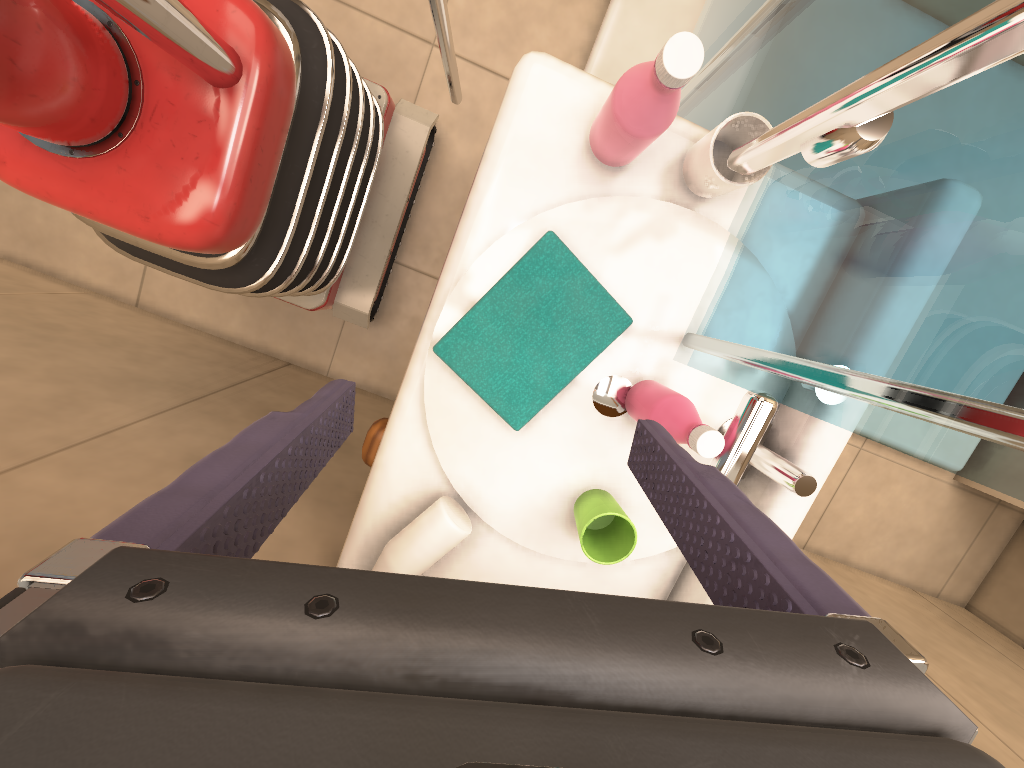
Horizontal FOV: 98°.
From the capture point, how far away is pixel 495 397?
1.807 feet

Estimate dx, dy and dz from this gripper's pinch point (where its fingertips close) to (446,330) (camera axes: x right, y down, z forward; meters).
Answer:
(-0.073, -0.084, 0.339)

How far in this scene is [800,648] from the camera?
0.071 metres

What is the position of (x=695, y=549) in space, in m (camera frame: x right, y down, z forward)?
(0.058, 0.052, 0.142)

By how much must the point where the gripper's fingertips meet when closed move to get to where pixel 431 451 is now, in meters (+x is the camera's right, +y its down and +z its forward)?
(-0.099, 0.070, 0.383)

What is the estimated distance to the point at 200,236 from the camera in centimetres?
57.5

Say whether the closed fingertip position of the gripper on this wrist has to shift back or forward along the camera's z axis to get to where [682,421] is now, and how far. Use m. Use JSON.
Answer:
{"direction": "forward", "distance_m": 0.243}

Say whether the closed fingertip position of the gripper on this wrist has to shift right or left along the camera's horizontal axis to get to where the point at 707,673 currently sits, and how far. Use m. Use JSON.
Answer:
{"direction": "right", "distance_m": 0.035}

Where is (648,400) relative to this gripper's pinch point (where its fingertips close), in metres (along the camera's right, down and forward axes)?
(0.161, 0.000, 0.297)

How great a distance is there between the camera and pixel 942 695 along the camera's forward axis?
66 millimetres

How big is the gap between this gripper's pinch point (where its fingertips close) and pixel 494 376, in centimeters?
33.9

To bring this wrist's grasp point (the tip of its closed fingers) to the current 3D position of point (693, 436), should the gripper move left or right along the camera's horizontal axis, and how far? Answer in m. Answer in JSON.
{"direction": "right", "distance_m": 0.178}

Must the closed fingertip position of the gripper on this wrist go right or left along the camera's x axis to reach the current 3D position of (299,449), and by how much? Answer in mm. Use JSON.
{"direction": "left", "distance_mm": 60}

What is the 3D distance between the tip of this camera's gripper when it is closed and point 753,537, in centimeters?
11.5

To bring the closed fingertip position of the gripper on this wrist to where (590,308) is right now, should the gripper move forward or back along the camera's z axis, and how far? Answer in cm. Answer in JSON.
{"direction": "forward", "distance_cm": 32.5}

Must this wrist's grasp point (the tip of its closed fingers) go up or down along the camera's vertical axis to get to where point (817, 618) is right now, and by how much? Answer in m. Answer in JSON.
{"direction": "down", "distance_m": 0.022}

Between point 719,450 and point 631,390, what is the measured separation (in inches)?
6.10

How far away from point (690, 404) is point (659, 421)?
0.038m

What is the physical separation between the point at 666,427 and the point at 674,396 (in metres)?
0.039

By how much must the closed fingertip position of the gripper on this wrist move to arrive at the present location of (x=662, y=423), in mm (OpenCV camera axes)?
(165, 23, 264)
